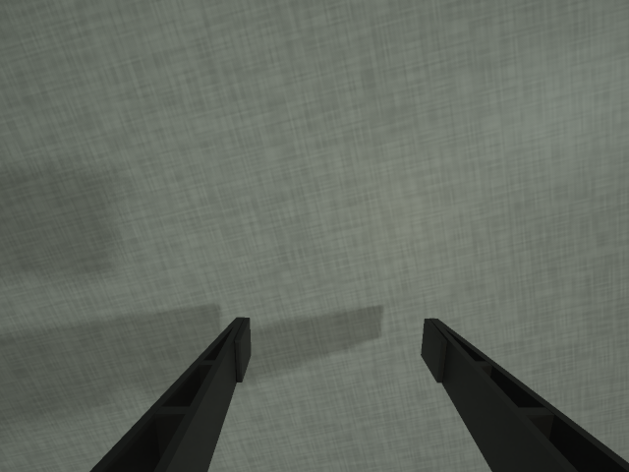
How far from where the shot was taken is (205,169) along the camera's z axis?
0.381ft

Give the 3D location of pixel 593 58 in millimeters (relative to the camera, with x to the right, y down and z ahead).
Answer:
(100, -64, 107)

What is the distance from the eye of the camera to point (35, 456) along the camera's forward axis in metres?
0.149

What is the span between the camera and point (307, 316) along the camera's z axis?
131 millimetres

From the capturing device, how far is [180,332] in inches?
5.22

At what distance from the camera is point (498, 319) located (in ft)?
0.431

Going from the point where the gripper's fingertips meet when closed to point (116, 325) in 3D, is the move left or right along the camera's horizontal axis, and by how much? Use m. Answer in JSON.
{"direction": "left", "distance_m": 0.096}

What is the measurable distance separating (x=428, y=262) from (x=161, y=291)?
114 millimetres

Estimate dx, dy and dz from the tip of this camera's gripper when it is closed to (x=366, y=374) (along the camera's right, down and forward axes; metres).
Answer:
(0.015, 0.026, 0.026)

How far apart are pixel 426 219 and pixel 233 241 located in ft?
0.259

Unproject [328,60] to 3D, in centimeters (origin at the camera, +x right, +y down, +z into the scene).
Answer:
(0.5, -6.3, 10.7)

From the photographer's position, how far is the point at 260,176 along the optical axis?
0.383 ft

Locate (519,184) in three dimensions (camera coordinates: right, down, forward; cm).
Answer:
(8.1, -2.0, 11.8)

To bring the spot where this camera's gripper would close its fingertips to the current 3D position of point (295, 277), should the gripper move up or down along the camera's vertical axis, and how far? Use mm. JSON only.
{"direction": "up", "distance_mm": 20}

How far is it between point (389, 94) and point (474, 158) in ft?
0.134

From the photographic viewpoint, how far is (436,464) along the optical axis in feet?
0.494

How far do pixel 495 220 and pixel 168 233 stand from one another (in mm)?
133

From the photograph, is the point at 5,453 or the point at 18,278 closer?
the point at 18,278

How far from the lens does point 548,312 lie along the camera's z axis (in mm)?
131

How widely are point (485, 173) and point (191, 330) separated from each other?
13.9 cm

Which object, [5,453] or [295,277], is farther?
[5,453]

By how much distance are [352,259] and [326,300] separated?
0.021 m

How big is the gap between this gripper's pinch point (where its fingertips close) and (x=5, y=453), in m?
0.180

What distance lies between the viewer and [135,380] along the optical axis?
138mm
